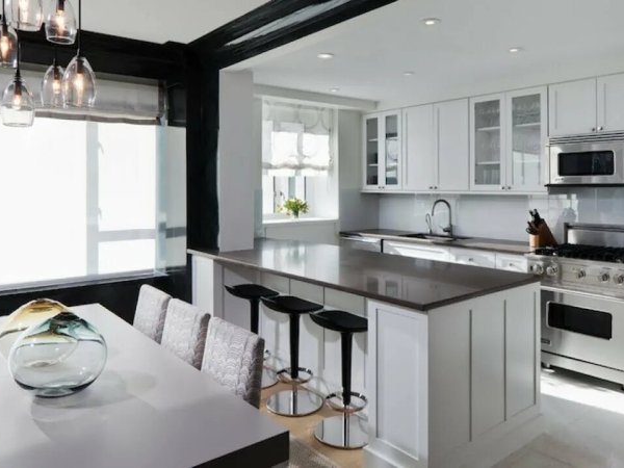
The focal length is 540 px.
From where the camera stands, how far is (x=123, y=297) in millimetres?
4053

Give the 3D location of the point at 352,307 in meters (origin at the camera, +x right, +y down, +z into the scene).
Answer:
(0.23, 0.42, 3.06)

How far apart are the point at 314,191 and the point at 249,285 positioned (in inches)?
96.9

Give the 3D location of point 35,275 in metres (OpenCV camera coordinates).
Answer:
(-1.89, 0.28, 3.76)

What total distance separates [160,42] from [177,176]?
0.96 metres

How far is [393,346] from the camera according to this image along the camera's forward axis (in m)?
2.36

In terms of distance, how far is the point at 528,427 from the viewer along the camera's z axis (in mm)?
2701

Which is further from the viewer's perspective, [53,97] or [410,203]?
[410,203]

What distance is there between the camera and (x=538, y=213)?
14.7ft

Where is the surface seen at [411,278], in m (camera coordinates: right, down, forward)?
(0.51, 0.23, 2.72)

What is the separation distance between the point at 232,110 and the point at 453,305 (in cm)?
247

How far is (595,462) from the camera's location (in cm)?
257

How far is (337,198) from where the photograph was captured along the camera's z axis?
5666 mm

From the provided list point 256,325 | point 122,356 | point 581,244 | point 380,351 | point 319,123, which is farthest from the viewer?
point 319,123

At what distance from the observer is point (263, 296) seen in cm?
344

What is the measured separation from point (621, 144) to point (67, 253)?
13.0 ft

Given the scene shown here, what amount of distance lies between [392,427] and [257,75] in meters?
3.08

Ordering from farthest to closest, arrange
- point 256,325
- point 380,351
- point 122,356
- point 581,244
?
point 581,244, point 256,325, point 380,351, point 122,356

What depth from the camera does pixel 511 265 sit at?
419 centimetres

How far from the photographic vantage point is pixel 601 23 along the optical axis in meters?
2.99

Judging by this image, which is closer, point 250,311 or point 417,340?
point 417,340

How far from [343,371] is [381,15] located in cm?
181

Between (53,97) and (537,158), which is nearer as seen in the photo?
(53,97)
